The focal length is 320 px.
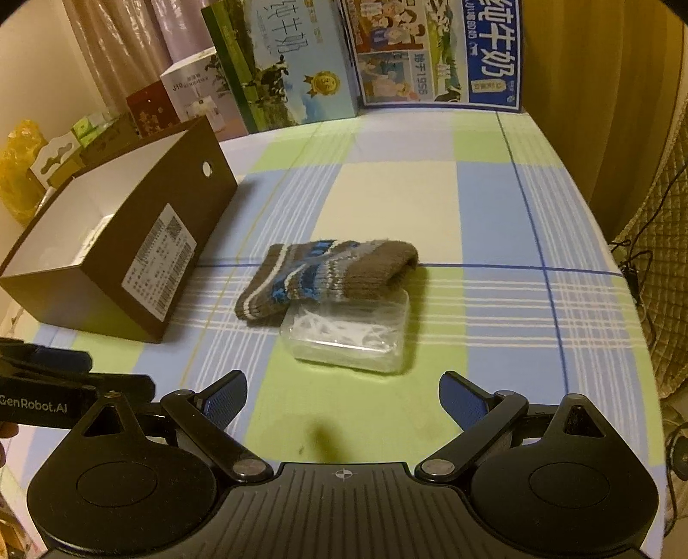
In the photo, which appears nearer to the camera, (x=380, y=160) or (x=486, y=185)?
(x=486, y=185)

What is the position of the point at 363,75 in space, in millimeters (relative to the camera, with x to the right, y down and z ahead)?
(33, -367, 439)

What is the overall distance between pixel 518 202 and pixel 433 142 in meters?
0.158

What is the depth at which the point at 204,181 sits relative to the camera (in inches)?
12.95

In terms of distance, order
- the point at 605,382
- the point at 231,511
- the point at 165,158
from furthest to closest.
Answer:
the point at 165,158
the point at 605,382
the point at 231,511

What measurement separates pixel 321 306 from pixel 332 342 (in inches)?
1.02

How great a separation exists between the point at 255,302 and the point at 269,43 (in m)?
0.416

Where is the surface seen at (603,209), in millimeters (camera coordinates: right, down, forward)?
(673, -229, 608)

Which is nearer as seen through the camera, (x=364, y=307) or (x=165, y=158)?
(x=364, y=307)

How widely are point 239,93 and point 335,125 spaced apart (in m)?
0.179

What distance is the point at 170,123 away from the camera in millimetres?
510

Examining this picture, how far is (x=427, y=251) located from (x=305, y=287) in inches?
4.84

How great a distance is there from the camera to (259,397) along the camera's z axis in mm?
221

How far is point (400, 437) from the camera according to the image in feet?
0.613

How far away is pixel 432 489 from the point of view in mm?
50

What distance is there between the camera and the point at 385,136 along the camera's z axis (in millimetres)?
414

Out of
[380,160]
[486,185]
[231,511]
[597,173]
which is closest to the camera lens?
[231,511]

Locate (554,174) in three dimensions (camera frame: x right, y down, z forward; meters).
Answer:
(0.256, -0.150, 0.308)

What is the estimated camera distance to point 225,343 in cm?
25.7

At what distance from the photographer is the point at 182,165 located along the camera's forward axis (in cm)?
28.8

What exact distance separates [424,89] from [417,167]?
207 millimetres

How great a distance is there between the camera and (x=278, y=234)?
1.073ft

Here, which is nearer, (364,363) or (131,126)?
(364,363)
